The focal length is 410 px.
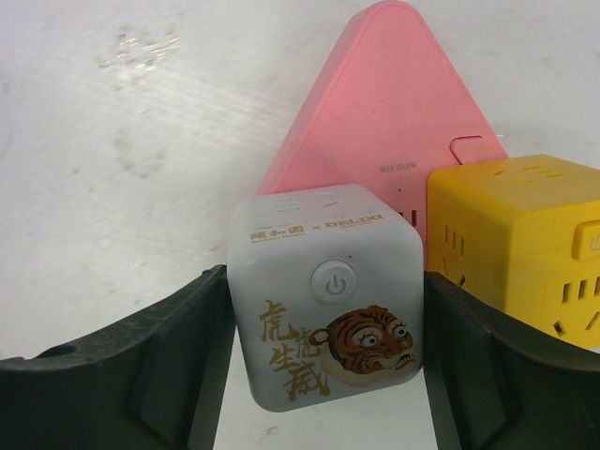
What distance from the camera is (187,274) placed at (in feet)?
0.69

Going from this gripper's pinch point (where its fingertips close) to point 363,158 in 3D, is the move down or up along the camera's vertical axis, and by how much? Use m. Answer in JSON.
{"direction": "up", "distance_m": 0.045}

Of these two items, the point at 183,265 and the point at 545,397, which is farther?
the point at 183,265

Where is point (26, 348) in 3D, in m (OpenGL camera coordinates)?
(-0.134, -0.061, -0.211)

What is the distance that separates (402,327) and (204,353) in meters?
0.06

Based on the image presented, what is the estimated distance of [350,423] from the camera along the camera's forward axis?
0.23m

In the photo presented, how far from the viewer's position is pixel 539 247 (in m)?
0.12

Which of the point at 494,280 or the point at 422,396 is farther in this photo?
the point at 422,396

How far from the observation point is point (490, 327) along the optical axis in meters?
0.08

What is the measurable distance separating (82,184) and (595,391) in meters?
0.21

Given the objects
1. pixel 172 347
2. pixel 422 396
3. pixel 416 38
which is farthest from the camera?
pixel 422 396

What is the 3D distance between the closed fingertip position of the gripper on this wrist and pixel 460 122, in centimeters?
8.6

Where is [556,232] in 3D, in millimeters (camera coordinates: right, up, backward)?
(78, -2, -117)

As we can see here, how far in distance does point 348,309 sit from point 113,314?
0.471ft

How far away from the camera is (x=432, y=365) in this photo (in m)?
0.12

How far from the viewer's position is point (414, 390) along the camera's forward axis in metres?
0.23

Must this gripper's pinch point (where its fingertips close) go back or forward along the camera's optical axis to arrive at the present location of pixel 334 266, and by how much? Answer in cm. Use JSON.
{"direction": "back", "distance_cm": 3.7}

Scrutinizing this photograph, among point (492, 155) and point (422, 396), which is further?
point (422, 396)

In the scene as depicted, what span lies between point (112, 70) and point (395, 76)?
0.422 ft

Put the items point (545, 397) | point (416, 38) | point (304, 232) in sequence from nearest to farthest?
point (545, 397) → point (304, 232) → point (416, 38)

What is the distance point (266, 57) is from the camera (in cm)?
19.6

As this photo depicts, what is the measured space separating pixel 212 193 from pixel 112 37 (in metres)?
0.08

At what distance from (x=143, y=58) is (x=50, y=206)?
8.2 centimetres

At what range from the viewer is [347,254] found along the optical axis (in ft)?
0.37

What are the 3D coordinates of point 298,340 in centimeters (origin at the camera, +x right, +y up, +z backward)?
(0.0, -3.3, -11.7)

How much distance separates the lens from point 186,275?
21.0cm

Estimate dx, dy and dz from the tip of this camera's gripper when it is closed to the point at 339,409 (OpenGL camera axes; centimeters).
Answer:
(1.3, -8.6, -7.9)
